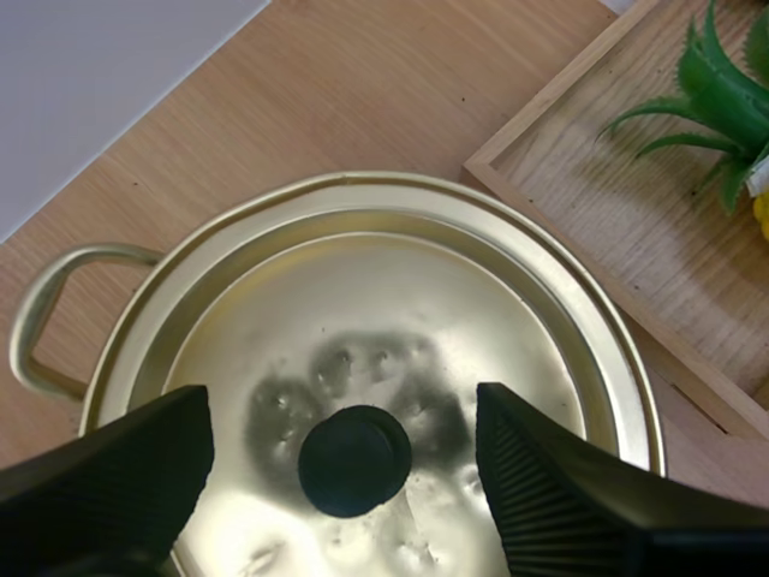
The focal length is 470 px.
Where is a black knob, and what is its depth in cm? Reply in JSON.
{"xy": [353, 459], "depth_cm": 11.0}
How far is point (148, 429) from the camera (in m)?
0.088
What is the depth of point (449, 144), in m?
0.229
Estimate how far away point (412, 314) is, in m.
0.143
